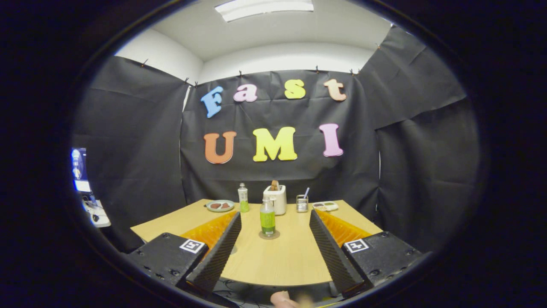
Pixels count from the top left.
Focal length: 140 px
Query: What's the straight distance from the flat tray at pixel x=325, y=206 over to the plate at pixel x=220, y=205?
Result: 27.5 inches
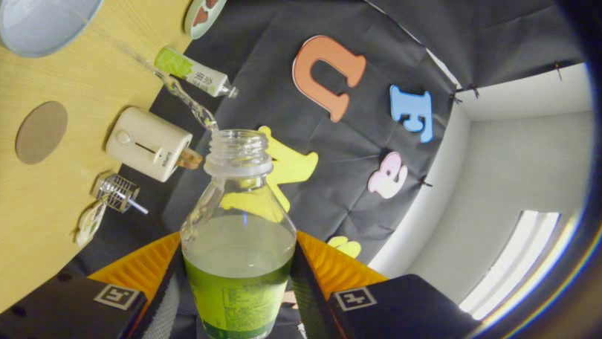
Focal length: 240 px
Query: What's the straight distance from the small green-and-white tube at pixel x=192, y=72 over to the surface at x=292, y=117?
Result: 16.8 inches
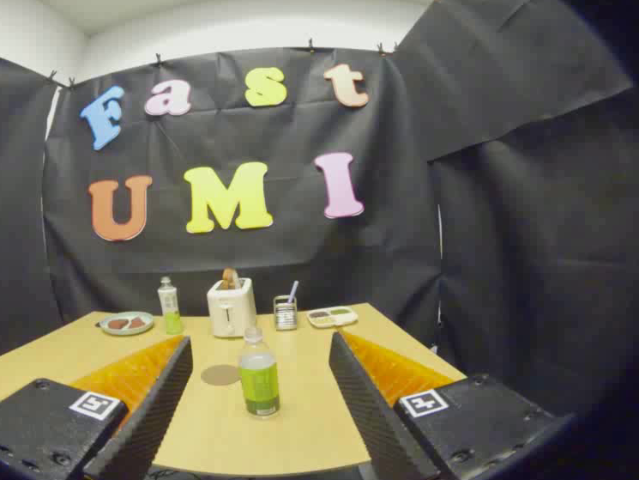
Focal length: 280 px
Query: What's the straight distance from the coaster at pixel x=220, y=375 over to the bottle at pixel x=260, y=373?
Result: 9.3 inches
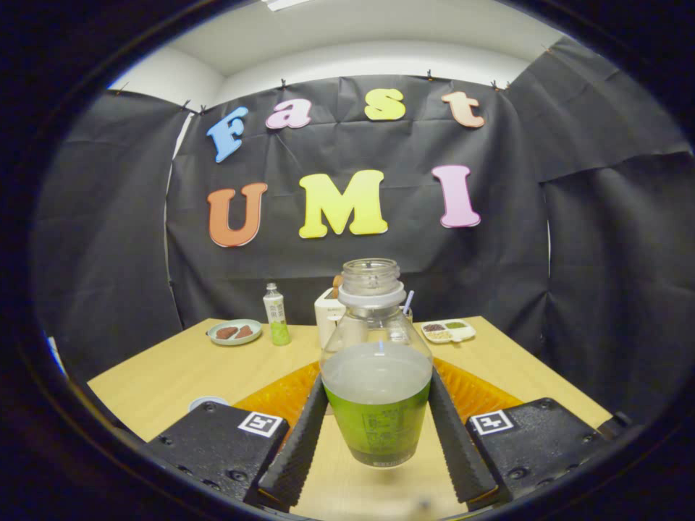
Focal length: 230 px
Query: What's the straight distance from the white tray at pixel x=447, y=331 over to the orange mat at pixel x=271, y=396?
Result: 25.2 inches
